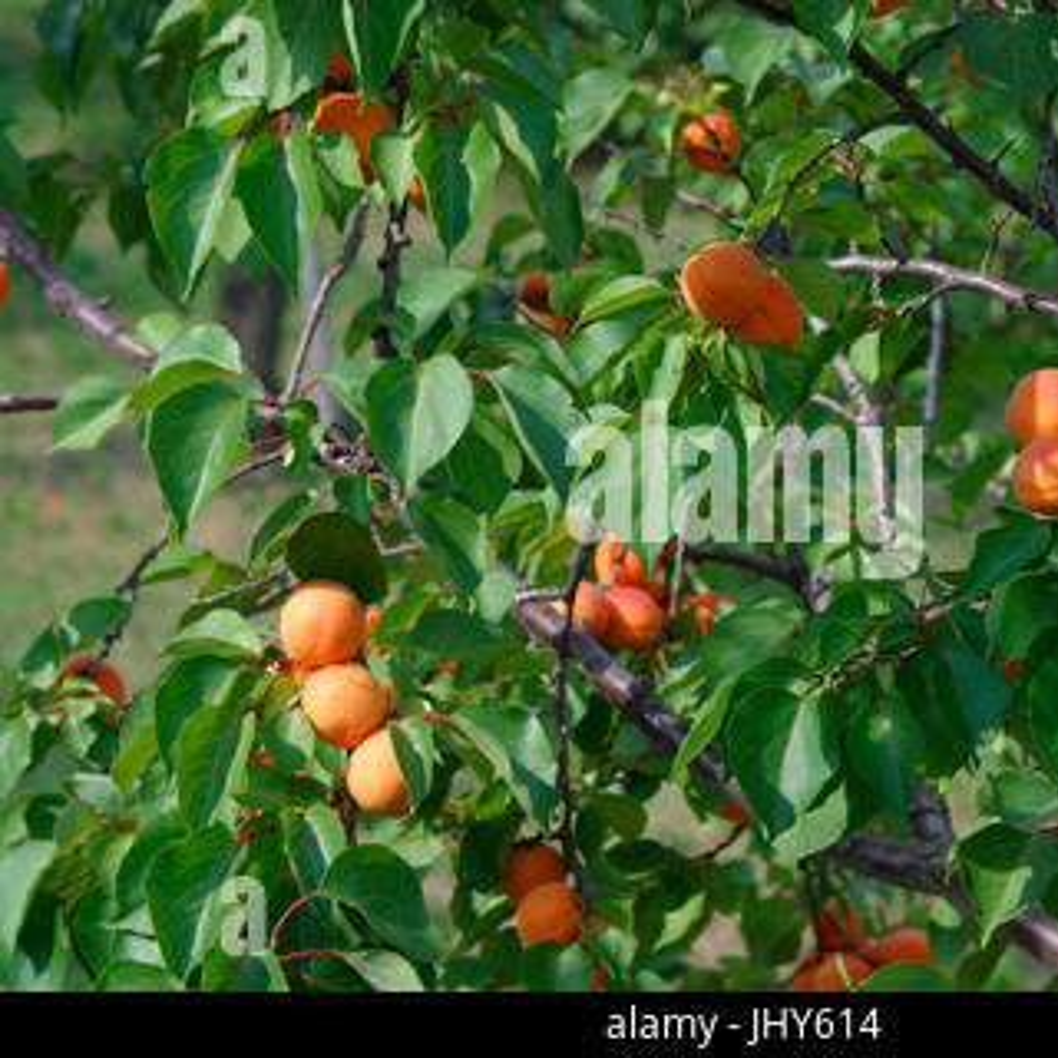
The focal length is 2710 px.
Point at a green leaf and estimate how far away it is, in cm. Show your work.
Pixel: (190, 196)
Edges: (186, 292), (200, 130)
Apparent size = sqrt((200 - 186)**2 + (292 - 130)**2) = 163 px
Actual size ~ 8.4 cm
Distance = focal length * actual size / apparent size = 2710 * 8.4 / 163 = 139.7 cm
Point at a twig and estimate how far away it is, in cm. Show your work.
Pixel: (322, 299)
Edges: (282, 398), (368, 200)
Apparent size = sqrt((368 - 282)**2 + (398 - 200)**2) = 216 px
Actual size ~ 12.0 cm
Distance = focal length * actual size / apparent size = 2710 * 12.0 / 216 = 150.6 cm
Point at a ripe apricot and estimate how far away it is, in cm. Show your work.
Pixel: (378, 775)
Edges: (371, 735), (388, 814)
Apparent size = sqrt((388 - 371)**2 + (814 - 735)**2) = 81 px
Actual size ~ 4.3 cm
Distance = focal length * actual size / apparent size = 2710 * 4.3 / 81 = 143.9 cm
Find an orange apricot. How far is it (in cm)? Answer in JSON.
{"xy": [1053, 474], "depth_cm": 138.8}
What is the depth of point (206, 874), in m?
1.40
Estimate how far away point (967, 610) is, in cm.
142.1
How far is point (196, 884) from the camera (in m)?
1.40
